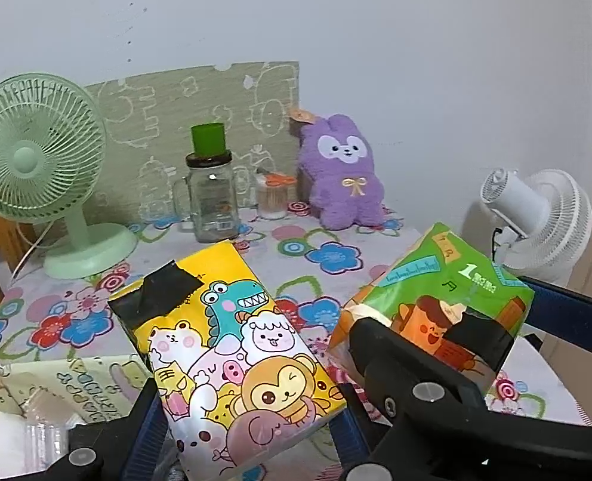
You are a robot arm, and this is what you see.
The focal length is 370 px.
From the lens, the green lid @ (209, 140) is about 0.531 metres away.
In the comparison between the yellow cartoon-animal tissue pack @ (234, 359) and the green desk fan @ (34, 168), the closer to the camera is the yellow cartoon-animal tissue pack.
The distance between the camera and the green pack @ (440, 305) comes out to 0.120 metres.
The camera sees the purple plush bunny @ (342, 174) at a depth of 0.618 metres.
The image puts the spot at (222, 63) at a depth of 0.601 metres.
